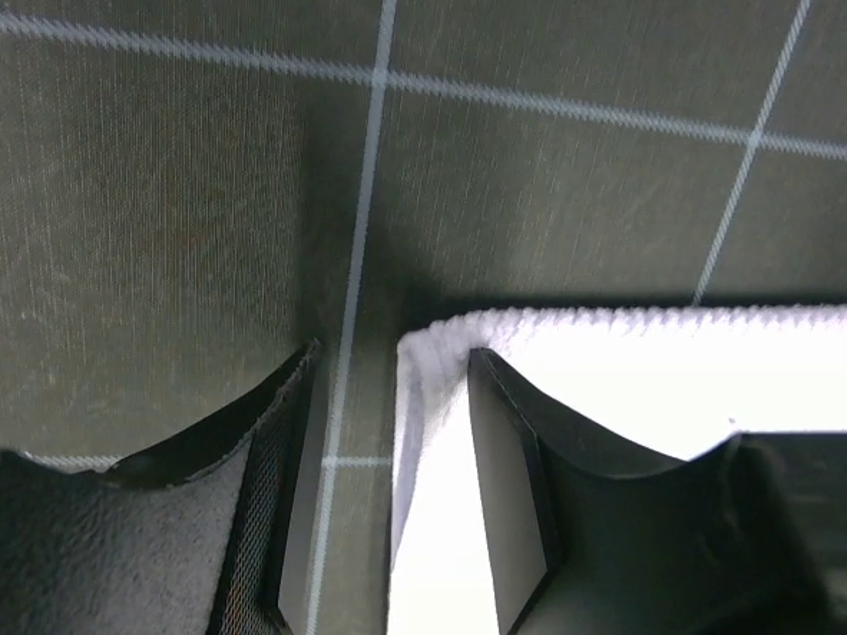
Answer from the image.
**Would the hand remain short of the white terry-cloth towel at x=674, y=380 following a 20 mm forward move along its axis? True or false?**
False

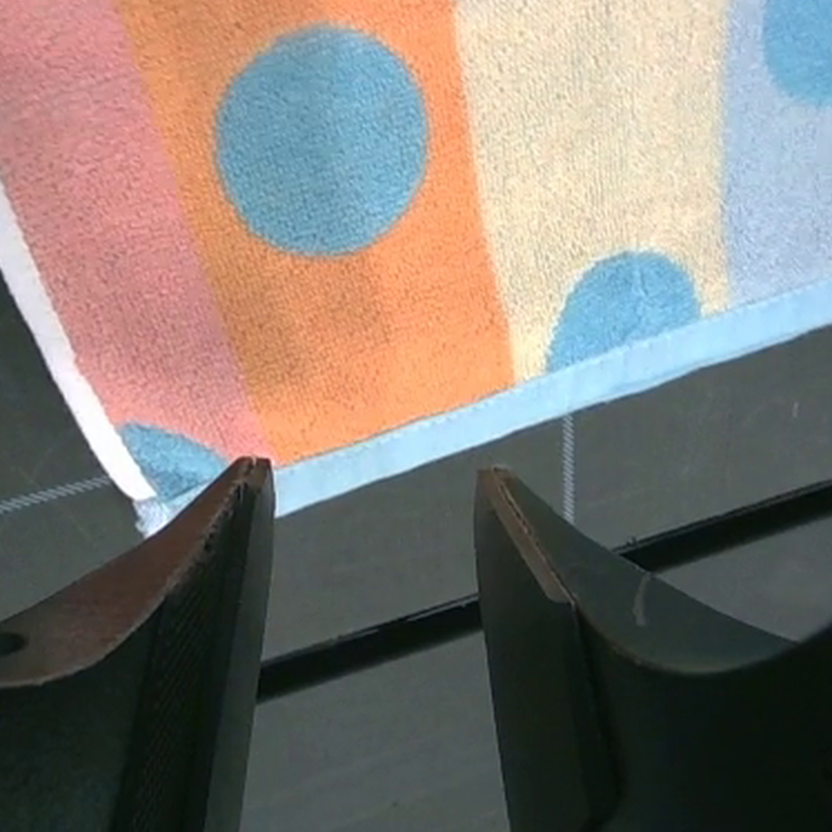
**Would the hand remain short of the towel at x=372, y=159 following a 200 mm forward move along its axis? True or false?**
False

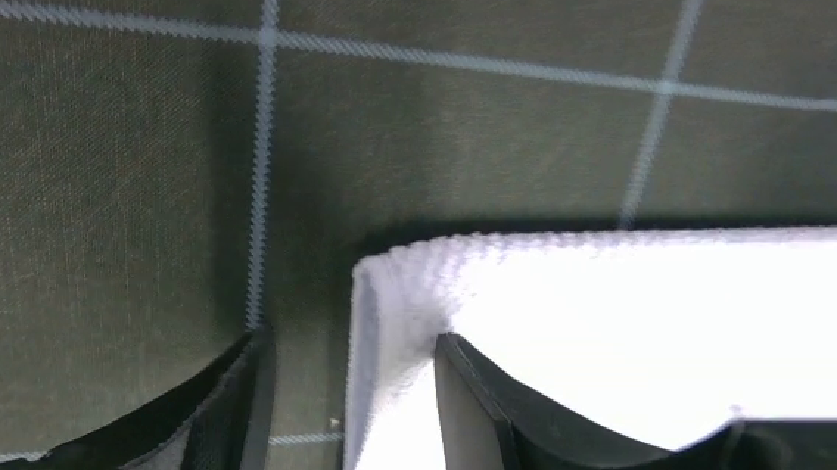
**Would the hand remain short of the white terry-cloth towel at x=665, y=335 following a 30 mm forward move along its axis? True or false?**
False

